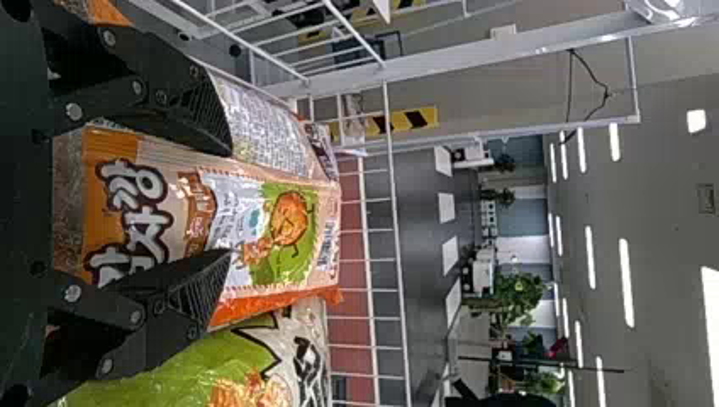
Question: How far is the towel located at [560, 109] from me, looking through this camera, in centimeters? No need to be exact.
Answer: Not visible

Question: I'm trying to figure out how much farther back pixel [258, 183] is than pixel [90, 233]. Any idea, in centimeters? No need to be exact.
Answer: 8

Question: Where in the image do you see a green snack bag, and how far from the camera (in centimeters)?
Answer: [190, 370], 18 centimetres

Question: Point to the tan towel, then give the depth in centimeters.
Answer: No tan towel visible

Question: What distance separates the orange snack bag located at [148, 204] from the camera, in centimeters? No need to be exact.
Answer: 16

